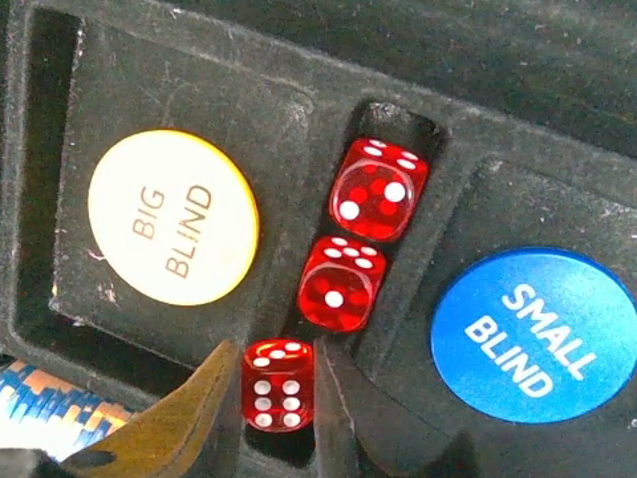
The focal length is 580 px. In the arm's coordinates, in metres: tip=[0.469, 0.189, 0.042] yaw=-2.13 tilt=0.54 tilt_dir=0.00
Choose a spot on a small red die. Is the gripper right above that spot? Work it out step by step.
Small red die: pixel (381, 178)
Where the gripper would land: (279, 350)
Error right in the picture ≈ 0.024 m
Error up in the picture ≈ 0.047 m
Picture right, in the arm's axes = (cos(yaw), sin(yaw)) = (cos(-2.13), sin(-2.13)) = (-0.531, -0.848)
Picture up, in the arm's axes = (-sin(yaw), cos(yaw)) = (0.848, -0.531)
Move = error right × picture right + error up × picture up = 0.024 × (-0.531, -0.848) + 0.047 × (0.848, -0.531) = (0.027, -0.045) m
New position = tip + move = (0.469, 0.189) + (0.027, -0.045) = (0.496, 0.144) m
Distance to move = √(0.027² + (-0.045)²) = 0.052 m
Lined up (within 0.02 m)? 0.052 ≥ 0.02, so no
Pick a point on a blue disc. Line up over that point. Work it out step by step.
Blue disc: pixel (536, 331)
Where the gripper would land: (279, 350)
Error right in the picture ≈ 0.062 m
Error up in the picture ≈ 0.009 m
Picture right, in the arm's axes = (cos(yaw), sin(yaw)) = (cos(-2.13), sin(-2.13)) = (-0.531, -0.848)
Picture up, in the arm's axes = (-sin(yaw), cos(yaw)) = (0.848, -0.531)
Move = error right × picture right + error up × picture up = 0.062 × (-0.531, -0.848) + 0.009 × (0.848, -0.531) = (-0.025, -0.057) m
New position = tip + move = (0.469, 0.189) + (-0.025, -0.057) = (0.444, 0.132) m
Distance to move = √((-0.025)² + (-0.057)²) = 0.062 m
Lined up before the move (within 0.02 m)? 0.062 ≥ 0.02, so no
